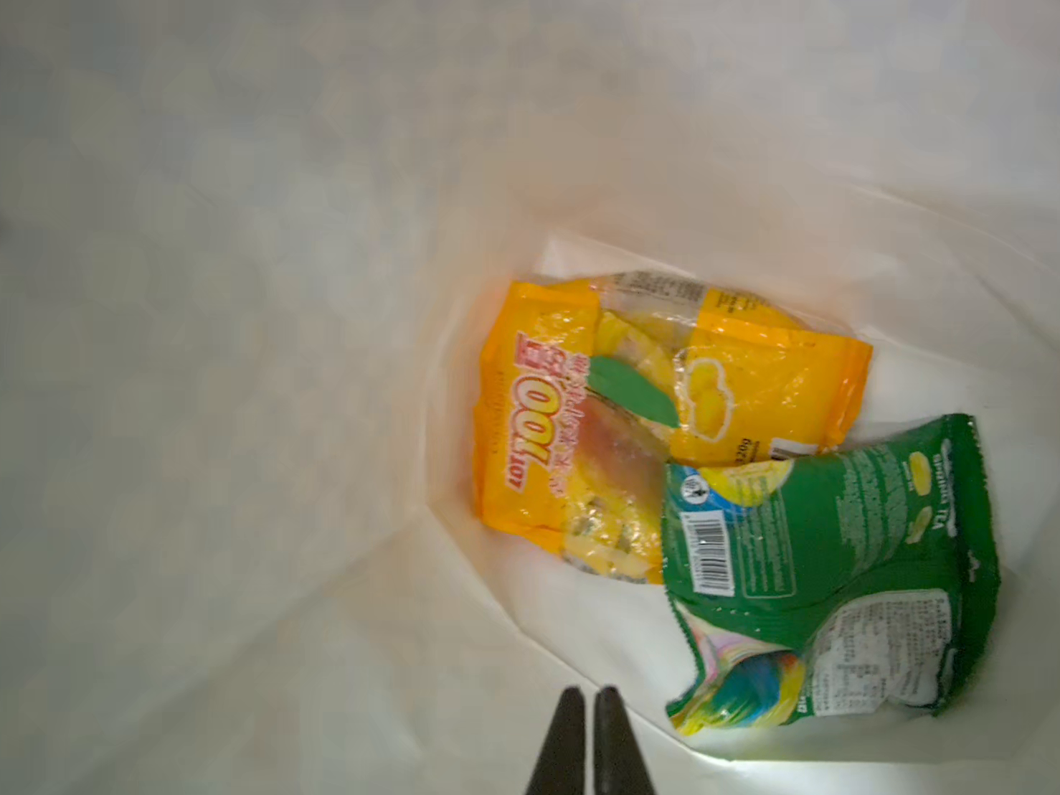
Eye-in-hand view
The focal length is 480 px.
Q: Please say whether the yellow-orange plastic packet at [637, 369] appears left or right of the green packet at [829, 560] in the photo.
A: left
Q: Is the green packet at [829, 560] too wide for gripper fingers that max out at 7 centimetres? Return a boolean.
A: true
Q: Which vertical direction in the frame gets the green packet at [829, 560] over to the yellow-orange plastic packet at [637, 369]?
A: up
